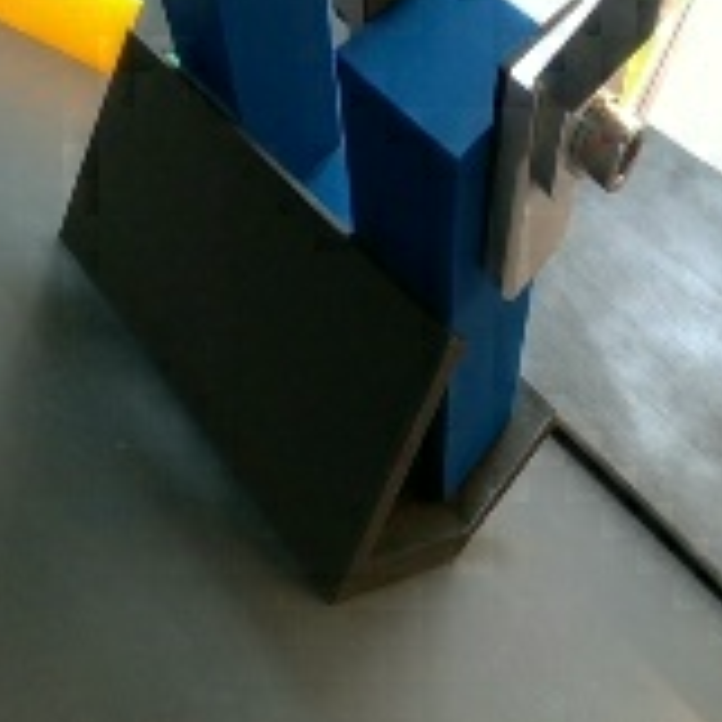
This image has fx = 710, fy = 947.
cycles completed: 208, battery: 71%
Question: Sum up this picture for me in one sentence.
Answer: It shows a close view of a dark angled holder on a grey surface, with blue blocks and a shiny metal bracket attached to one of them.

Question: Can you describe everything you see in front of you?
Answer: A dark, angled holder with a flat sloping plate stands on a grey surface, with blue upright blocks set behind the plate. A shiny metal bracket with a bolt is attached to one of the blue blocks. Something yellow shows in the top left corner, and the top right is brightly lit.

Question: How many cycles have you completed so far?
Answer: I have completed 208 cycles.

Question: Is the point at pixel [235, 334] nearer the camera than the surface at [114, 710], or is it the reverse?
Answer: surface at [114, 710]

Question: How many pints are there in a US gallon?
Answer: Eight pints

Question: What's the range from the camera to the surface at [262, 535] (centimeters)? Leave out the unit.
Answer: 15.1

